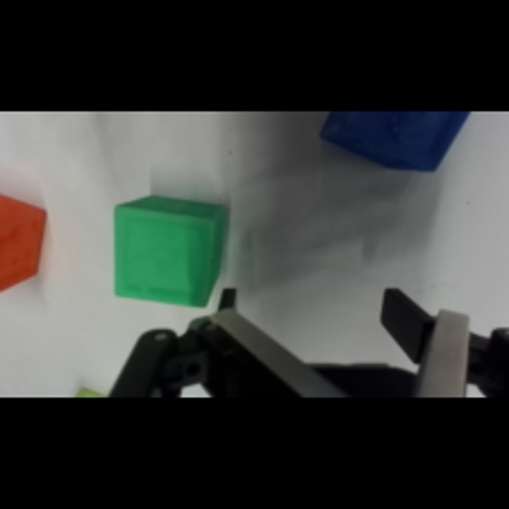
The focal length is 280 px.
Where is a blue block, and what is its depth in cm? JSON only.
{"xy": [396, 137], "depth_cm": 13.4}
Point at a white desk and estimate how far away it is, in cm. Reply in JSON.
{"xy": [296, 228], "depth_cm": 19.5}
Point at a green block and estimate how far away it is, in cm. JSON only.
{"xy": [169, 251], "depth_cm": 14.6}
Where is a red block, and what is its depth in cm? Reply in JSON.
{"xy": [19, 239], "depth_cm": 18.1}
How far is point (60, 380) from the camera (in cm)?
23.5
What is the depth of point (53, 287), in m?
0.212
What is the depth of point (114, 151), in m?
0.185
